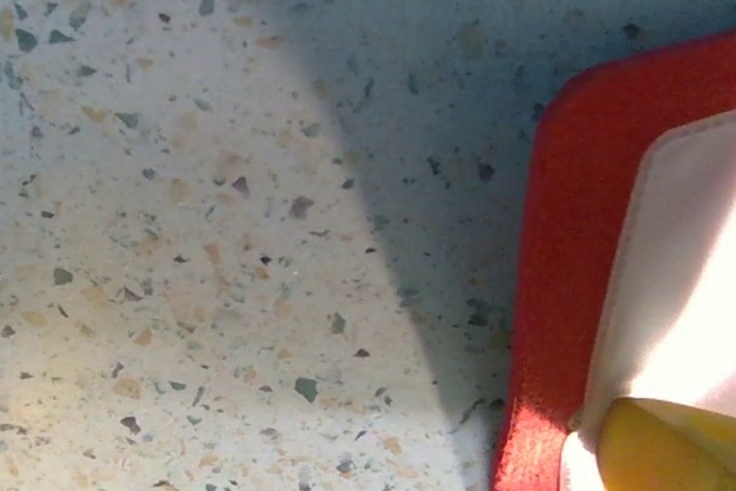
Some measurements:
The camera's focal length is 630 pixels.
For alignment with the red cover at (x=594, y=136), what lateral step should the arm take? I need to move sideways to line up with the red cover, and the move is 3.7cm to the right.
Please report the up or down distance, in the wrist camera image, between the gripper's pointing line and the red cover. Relative to where the jaws point in the wrist view, the red cover is 4.5cm up.
